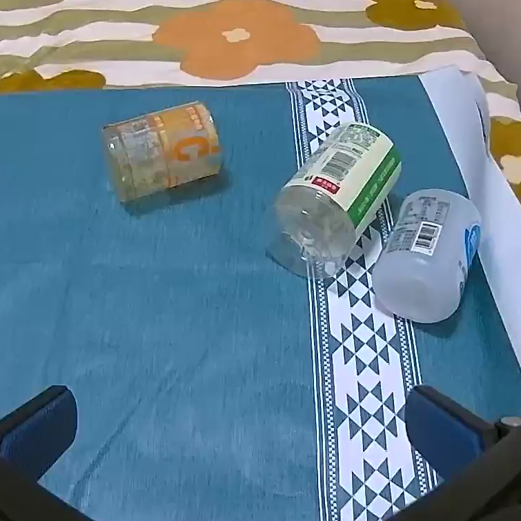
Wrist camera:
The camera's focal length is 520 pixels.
<question>To get to the blue cloth @ <126, 315>, must the frosted white cup @ <430, 256> move right or left in the picture?</question>
<answer>Left.</answer>
<question>Is the yellow-orange labelled cup @ <164, 152> narrow enough for a parallel gripper with a 10 centimetres stroke?</question>
<answer>Yep.</answer>
<question>In this photo, which way must the blue cloth @ <126, 315> travel vertically to reach the green-labelled cup @ <337, 201>: up or down?</question>
<answer>Up.</answer>
